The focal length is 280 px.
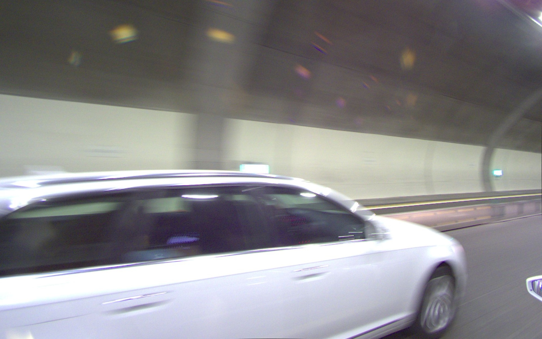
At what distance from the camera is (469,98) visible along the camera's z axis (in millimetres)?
14885

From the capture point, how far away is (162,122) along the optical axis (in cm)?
849

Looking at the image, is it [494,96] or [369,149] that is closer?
[369,149]

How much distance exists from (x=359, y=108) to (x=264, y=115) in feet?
14.9

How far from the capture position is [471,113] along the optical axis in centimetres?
1603

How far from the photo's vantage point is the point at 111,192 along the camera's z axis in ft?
4.67

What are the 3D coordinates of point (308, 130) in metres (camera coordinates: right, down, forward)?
(1.44, -1.58, 11.29)

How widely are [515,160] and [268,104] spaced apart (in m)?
22.8

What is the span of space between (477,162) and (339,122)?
13.3 metres

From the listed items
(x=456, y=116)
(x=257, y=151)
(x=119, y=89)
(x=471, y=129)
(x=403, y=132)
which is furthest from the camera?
(x=471, y=129)

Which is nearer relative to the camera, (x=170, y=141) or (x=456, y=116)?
(x=170, y=141)

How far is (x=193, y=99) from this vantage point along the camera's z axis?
870cm

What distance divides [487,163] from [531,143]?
6452mm

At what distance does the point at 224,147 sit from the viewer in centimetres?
960

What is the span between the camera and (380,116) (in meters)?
12.8

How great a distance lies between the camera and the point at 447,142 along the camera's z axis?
1655cm

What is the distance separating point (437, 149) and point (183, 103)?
1457 cm

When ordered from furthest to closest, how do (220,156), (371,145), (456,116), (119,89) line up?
(456,116)
(371,145)
(220,156)
(119,89)

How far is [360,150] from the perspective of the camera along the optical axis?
13.1 meters

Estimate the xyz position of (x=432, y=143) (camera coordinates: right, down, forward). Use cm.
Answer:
(912, -153, 1589)

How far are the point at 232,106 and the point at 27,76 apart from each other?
5.29 m

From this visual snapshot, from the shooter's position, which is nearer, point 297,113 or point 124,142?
point 124,142

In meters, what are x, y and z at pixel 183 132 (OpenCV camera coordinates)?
(-2.85, -1.21, 8.85)
